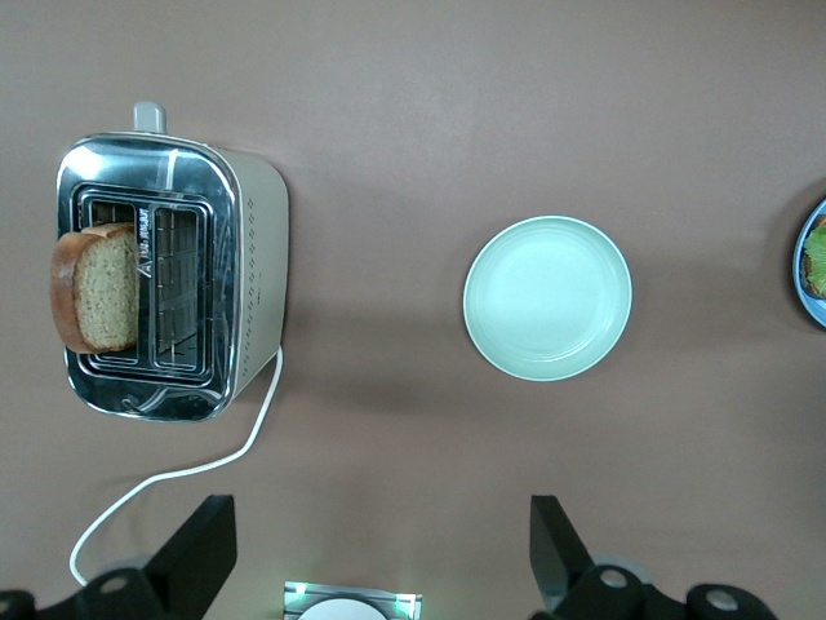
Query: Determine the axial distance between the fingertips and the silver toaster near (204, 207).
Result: about 25.7cm
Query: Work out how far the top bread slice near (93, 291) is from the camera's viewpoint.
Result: about 39.8cm
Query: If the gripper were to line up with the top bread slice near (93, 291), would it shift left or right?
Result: left
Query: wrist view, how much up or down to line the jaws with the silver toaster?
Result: 12.9cm up
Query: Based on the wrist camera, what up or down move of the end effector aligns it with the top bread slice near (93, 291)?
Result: 6.1cm up
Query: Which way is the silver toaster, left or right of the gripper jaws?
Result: left
